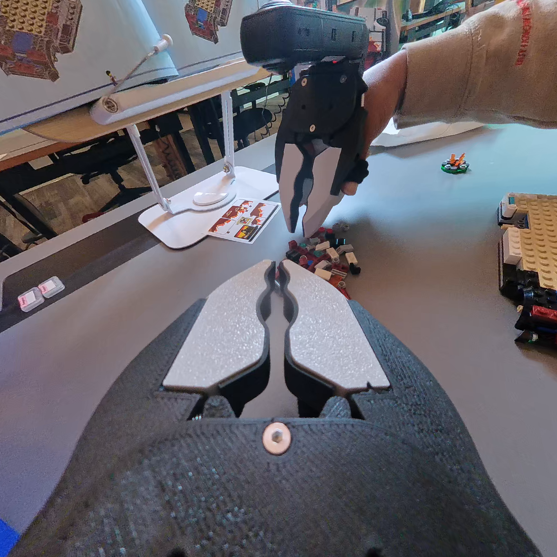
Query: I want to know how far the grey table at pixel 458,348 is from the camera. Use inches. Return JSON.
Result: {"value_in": 7}
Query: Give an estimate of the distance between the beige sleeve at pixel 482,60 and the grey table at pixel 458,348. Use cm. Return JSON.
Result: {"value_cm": 25}
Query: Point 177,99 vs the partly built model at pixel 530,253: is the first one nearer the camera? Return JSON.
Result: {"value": false}
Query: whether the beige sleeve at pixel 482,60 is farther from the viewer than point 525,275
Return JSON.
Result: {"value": true}
